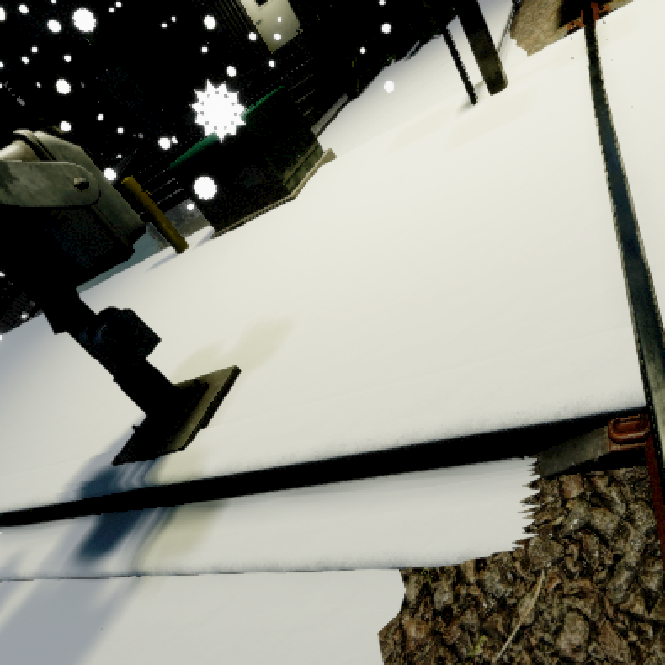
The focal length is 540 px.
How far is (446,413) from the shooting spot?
203 cm

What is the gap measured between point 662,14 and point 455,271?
339 cm

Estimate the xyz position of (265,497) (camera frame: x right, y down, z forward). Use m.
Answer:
(-0.33, 0.83, 2.66)

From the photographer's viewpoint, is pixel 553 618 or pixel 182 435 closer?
pixel 553 618

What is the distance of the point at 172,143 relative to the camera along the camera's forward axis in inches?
606

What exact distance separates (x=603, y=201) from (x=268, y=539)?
230 centimetres

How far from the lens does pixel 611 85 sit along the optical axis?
12.5ft

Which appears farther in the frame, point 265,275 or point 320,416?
point 265,275

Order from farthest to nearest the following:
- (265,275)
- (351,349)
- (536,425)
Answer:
(265,275)
(351,349)
(536,425)

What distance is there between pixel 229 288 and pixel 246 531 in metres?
3.05

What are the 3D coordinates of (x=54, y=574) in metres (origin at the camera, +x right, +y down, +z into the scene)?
(-1.66, 1.47, 3.31)

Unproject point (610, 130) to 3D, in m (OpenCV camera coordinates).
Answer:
(1.59, -1.14, 3.03)

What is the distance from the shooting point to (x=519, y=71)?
553 centimetres

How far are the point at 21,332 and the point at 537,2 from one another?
10.9 m

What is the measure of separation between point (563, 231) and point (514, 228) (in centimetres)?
37

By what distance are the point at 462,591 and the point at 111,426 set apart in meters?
3.15

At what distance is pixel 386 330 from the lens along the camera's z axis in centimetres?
288

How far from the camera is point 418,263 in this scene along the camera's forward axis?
3.34 meters

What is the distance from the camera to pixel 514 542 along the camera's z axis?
1.69 m

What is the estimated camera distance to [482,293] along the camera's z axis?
2.63m

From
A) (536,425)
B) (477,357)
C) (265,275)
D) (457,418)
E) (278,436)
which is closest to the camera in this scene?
(536,425)

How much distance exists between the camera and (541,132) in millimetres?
3868

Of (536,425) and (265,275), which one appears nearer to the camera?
(536,425)
